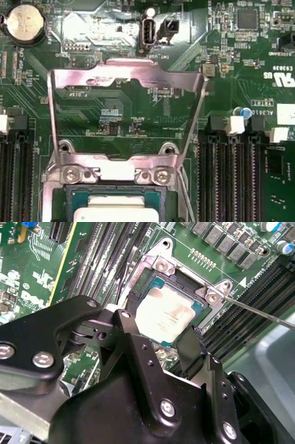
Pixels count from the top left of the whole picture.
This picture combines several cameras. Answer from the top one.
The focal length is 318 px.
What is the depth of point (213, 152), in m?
0.17
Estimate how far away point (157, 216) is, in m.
0.16
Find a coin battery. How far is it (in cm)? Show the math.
Pixel: (24, 25)
Edge pixels: (12, 7), (36, 43)
Size in pixels = sqrt((36 - 12)^2 + (43 - 7)^2) = 43 px
Actual size: about 2.3 cm
Distance = focal length * actual size / size in pixels = 318 * 2.3 / 43 = 17.0 cm
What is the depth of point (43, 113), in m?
0.17
